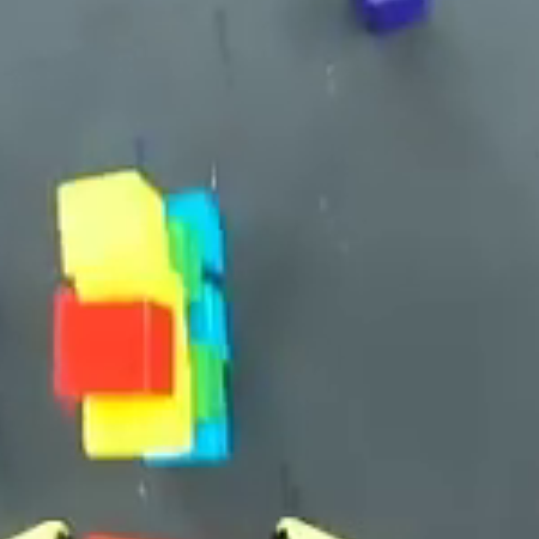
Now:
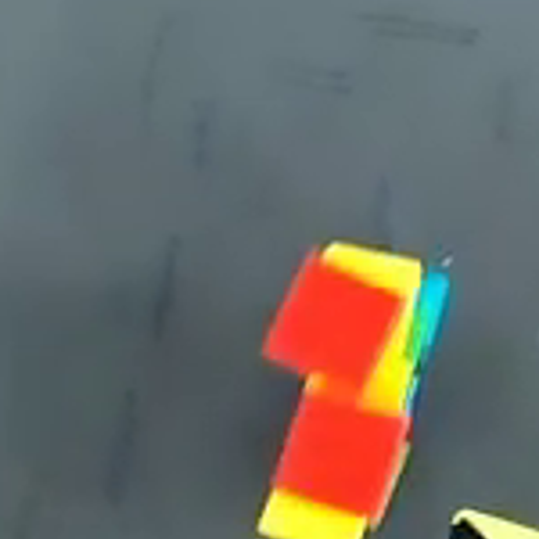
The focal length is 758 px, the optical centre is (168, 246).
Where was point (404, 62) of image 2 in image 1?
[126, 31]
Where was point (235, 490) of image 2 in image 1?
hidden
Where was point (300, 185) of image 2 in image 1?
[68, 166]
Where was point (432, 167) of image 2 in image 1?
[176, 107]
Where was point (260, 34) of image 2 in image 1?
[1, 56]
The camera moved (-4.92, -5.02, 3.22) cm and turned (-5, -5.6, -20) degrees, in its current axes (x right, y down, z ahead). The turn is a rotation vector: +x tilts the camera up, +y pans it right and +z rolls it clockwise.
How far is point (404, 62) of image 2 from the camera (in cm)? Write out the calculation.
Same point in image 1: (126, 31)
Lens distortion: too large to triangulate
Depth by eye ≈ 32.5 cm
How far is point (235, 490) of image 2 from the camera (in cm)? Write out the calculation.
Same point in image 1: hidden, so can't triangulate
Depth by eye ≈ 30.7 cm
